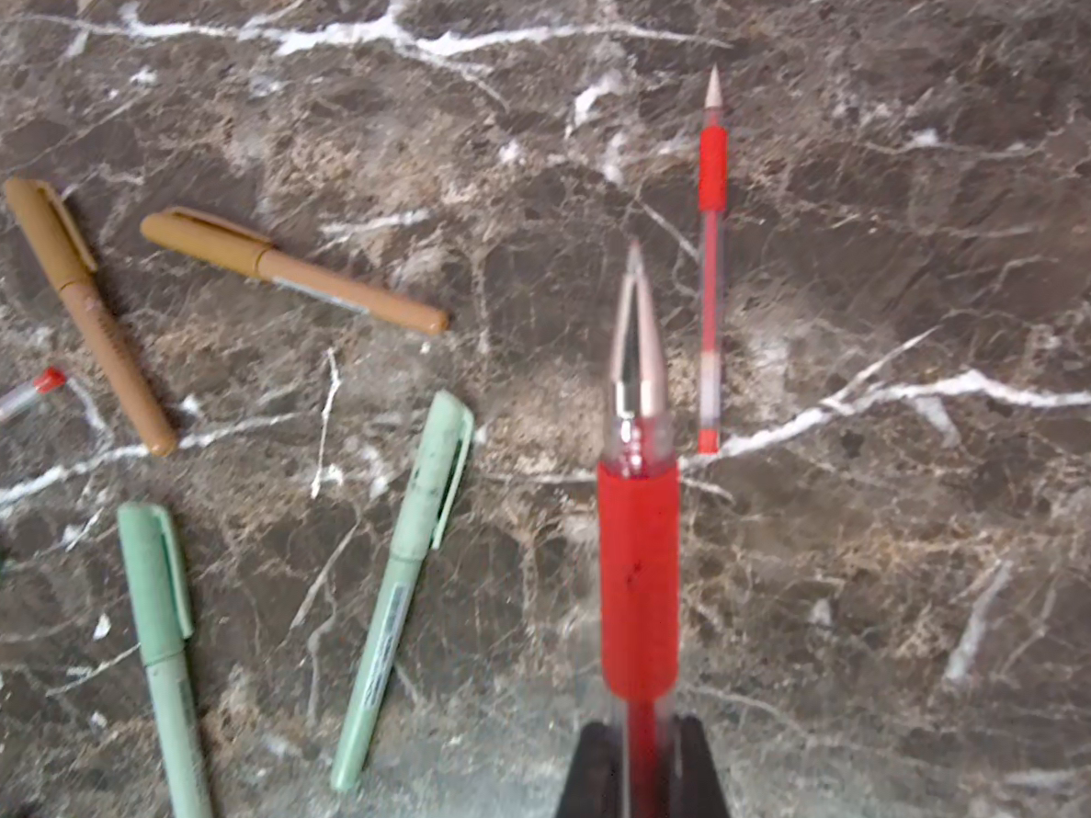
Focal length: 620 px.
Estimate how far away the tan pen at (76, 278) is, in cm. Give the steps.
Real span ~ 13.6 cm
Opposite edges: (20, 178), (173, 450)
Span in pixels = sqrt((173 - 20)**2 + (450 - 178)**2) = 312 px
Distance from the camera = focal length * real span / span in pixels = 620 * 13.6 / 312 = 27.0 cm
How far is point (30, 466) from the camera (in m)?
0.264
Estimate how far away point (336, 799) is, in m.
0.230
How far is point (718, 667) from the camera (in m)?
0.217
